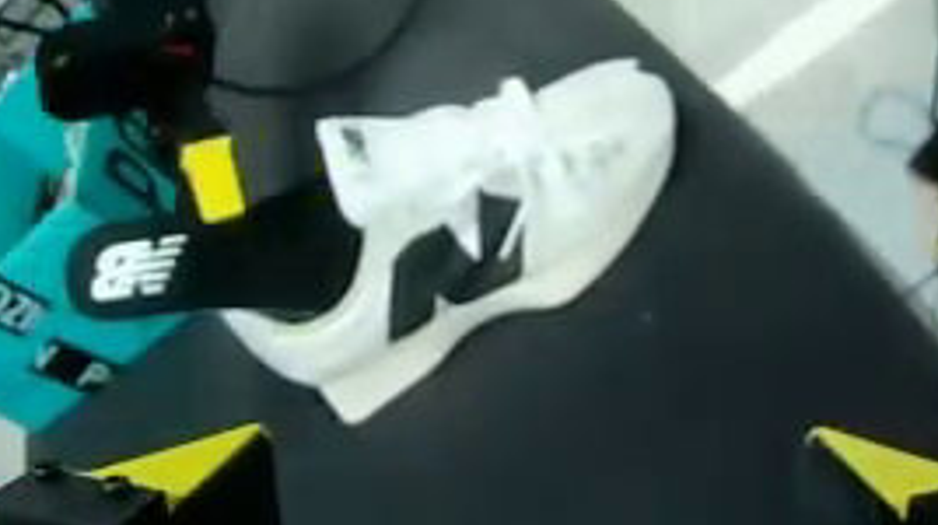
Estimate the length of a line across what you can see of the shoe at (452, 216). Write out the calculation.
True size ≈ 12.9 cm
Opposite edges: (397, 120), (509, 314)
Size in the image = √((509 − 397)² + (314 − 120)²) = 224 px
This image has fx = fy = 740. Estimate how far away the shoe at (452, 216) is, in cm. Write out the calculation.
Distance from the camera = focal length × true size ÷ size in the image = 740 × 12.9 ÷ 224 = 42.6 cm
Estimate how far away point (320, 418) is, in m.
0.45
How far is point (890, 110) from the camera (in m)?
1.14
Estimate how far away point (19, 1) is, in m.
2.78
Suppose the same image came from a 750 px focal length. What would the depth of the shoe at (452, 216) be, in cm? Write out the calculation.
Distance from the camera = focal length × true size ÷ size in the image = 750 × 12.9 ÷ 224 = 43.2 cm
